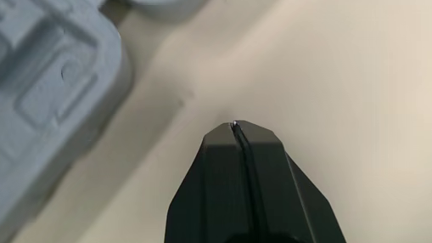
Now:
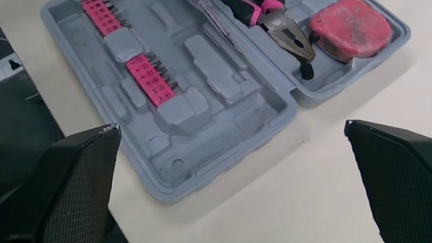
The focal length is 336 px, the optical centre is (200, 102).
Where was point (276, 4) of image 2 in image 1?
out of view
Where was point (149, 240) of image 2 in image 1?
out of view
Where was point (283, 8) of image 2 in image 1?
out of view
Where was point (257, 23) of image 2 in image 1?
out of view
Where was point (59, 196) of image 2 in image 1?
on the gripper
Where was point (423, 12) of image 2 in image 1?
out of view
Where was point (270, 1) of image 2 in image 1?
out of view
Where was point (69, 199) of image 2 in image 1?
on the gripper
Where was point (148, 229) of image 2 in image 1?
out of view
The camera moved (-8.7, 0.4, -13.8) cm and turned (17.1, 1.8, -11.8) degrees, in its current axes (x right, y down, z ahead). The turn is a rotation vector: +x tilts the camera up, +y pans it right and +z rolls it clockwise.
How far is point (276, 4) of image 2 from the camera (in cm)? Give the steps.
Same point in image 1: out of view, so can't triangulate
Estimated depth ≈ 29.1 cm
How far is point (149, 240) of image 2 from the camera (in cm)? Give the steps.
Same point in image 1: out of view, so can't triangulate
Estimated depth ≈ 21.3 cm
